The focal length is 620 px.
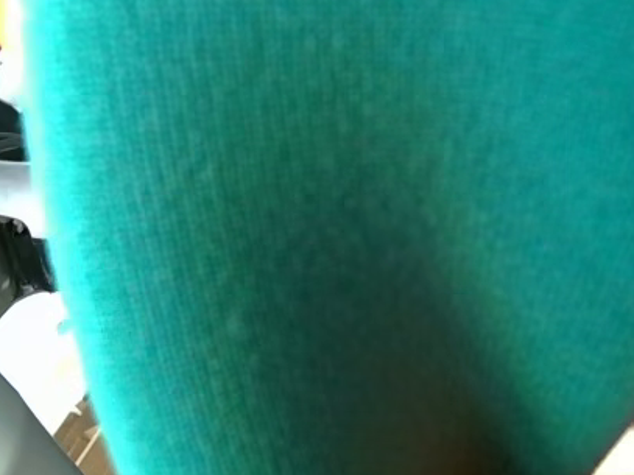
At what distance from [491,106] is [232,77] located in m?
0.019

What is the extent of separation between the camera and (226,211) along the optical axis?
4.5cm

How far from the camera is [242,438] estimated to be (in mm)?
48

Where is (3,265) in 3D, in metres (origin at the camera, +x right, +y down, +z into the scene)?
(-0.142, 0.013, 0.280)

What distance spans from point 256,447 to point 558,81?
36mm

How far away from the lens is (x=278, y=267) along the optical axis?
46 mm

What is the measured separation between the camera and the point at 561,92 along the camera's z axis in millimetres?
45

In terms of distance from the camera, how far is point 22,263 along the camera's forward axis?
28.5 centimetres

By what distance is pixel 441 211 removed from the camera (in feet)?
0.154

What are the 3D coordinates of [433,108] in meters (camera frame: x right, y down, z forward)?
(0.008, -0.009, 0.045)

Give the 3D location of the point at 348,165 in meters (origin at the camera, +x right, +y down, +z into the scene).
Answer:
(0.002, -0.005, 0.045)

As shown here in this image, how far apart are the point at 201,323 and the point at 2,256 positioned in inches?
10.58

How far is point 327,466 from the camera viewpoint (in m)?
0.050

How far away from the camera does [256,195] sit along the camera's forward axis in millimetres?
45

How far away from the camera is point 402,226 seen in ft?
0.154

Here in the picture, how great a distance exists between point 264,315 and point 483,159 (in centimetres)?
2.0
